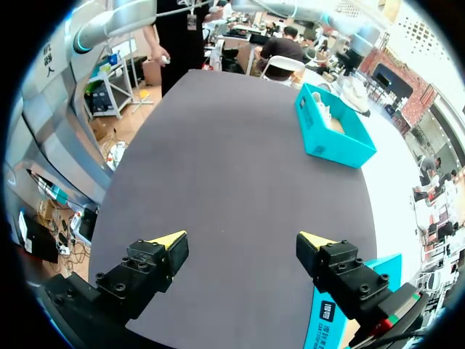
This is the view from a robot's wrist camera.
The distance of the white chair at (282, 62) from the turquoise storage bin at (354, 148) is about 57.4 in.
